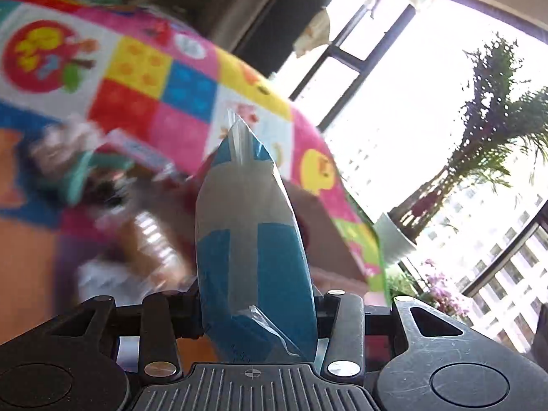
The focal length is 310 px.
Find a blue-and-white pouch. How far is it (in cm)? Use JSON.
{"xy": [251, 245], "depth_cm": 10.9}
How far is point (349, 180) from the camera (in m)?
2.679
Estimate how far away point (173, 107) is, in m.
0.469
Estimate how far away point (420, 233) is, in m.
1.625
